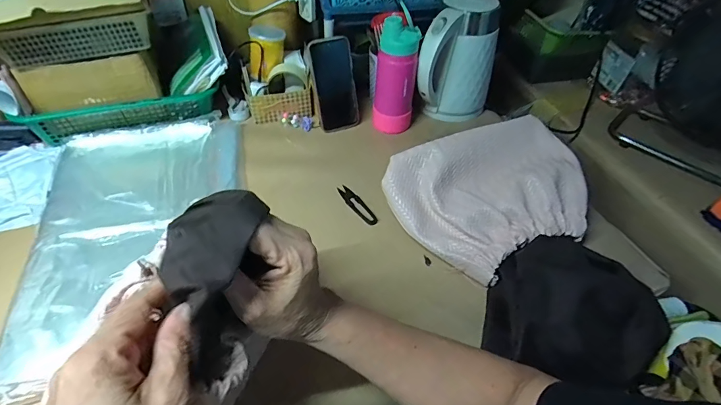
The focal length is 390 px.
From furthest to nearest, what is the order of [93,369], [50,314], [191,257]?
[50,314], [191,257], [93,369]

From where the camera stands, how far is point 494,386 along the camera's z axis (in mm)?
337

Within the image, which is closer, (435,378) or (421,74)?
(435,378)

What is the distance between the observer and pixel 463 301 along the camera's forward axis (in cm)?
52.7

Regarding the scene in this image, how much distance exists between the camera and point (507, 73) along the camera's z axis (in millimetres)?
1036

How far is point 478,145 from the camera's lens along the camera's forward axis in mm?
612

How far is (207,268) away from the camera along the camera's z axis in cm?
22.6

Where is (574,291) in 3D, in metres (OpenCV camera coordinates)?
(0.285, 0.119, 0.527)

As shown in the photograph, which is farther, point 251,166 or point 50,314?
point 251,166

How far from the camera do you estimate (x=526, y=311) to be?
0.50 m

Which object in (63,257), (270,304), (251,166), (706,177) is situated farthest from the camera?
(706,177)

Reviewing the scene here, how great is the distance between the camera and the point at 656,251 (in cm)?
69.6

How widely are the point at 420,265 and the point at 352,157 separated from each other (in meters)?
0.25

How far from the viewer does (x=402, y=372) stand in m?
0.33

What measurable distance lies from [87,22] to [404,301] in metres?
0.63

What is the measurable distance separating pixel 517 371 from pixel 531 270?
0.20 metres

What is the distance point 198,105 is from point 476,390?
2.170 ft

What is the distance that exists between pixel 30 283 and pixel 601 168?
0.98 metres

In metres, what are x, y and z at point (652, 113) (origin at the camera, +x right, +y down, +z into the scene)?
(0.638, -0.194, 0.867)

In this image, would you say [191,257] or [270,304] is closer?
[191,257]

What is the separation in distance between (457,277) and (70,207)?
1.928 feet

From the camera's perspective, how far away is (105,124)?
0.69 metres

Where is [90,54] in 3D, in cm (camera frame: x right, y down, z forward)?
(-43.9, -24.1, 62.6)
